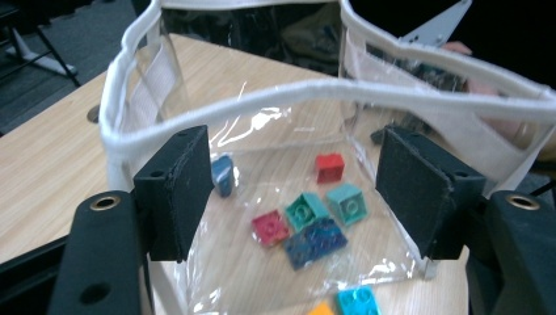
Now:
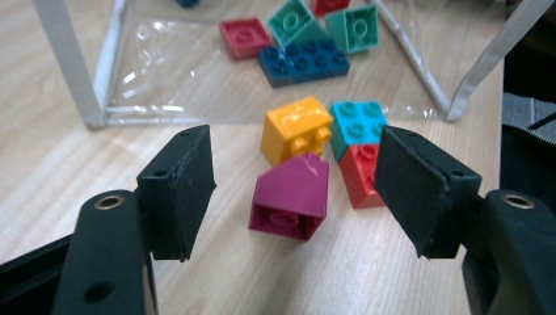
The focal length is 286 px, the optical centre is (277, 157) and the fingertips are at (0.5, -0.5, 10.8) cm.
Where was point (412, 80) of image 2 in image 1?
[396, 238]
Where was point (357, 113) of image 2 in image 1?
[354, 301]
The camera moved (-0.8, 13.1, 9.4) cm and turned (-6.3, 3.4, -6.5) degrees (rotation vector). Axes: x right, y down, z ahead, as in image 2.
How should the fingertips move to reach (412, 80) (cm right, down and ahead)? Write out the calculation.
Same point in image 1: (396, 238)
Lens distortion: small
Corrected for the turn = (396, 238) rotated by (6.3, -3.4, 6.5) degrees = (366, 215)
Disparity in y = 215 - 80 = 135 px
Pixels from centre = 215 - 157 = 58 px
Depth = (focal length · move down - pixels from centre · move ahead) / disparity = (286 · 13.1 - 58 · 9.4) / 135 = (3746.6 - 545.2) / 135 = 3201.4 / 135 = 23.7 cm
Right of the camera = (x - centre x) · depth / focal length = (412 - 277) · 23.7 / 286 = 11.2 cm
Down from the camera = (y - centre y) · depth / focal length = (80 - 157) · 23.7 / 286 = -6.4 cm
From the fingertips = (right, down, depth) - fingertips = (11.2, -6.4, 23.7) - (0.5, -0.5, 10.8) = (10.7, -5.9, 12.9) cm
Would the fingertips close on that exact spot? no
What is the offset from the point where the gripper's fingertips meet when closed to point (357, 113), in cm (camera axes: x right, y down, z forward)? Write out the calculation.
Same point in image 1: (354, 301)
Lens distortion: small
Corrected for the turn = (354, 301) rotated by (6.3, -3.4, 6.5) degrees = (319, 268)
Disparity in y = 268 - 113 = 155 px
Pixels from centre = 268 - 157 = 111 px
Depth = (focal length · move down - pixels from centre · move ahead) / disparity = (286 · 13.1 - 111 · 9.4) / 155 = (3746.6 - 1043.4) / 155 = 2703.2 / 155 = 17.4 cm
Right of the camera = (x - centre x) · depth / focal length = (357 - 277) · 17.4 / 286 = 4.9 cm
Down from the camera = (y - centre y) · depth / focal length = (113 - 157) · 17.4 / 286 = -2.7 cm
From the fingertips = (right, down, depth) - fingertips = (4.9, -2.7, 17.4) - (0.5, -0.5, 10.8) = (4.4, -2.2, 6.6) cm
Would the fingertips close on that exact spot? no
